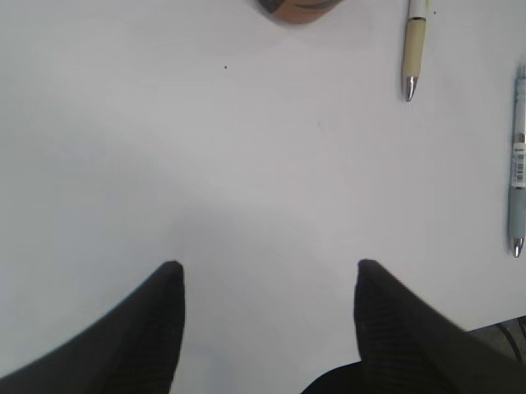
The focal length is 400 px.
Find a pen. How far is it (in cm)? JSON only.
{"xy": [518, 182], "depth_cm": 31.0}
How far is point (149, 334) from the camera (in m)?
0.088
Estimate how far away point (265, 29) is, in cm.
25.2
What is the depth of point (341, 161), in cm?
27.5
